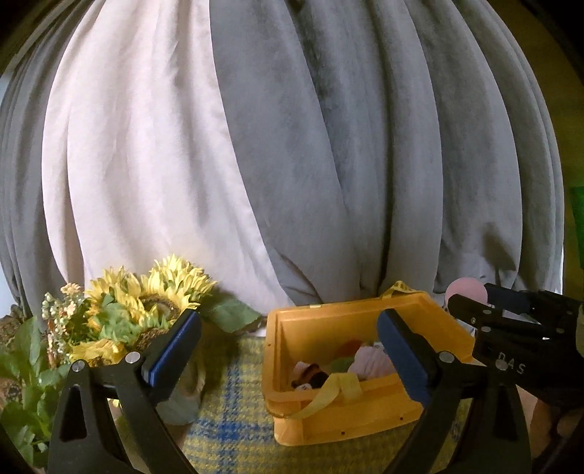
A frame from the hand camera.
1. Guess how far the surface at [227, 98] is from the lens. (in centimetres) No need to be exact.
31 centimeters
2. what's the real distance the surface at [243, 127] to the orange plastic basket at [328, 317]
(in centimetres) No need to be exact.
34 centimeters
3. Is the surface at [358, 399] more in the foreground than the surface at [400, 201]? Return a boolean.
true
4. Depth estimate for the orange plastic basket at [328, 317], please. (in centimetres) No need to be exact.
36 centimeters
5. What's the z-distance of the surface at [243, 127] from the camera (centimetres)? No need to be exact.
32 centimeters
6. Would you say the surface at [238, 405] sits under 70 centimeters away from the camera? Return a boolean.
true
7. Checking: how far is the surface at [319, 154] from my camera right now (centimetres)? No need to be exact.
29 centimeters
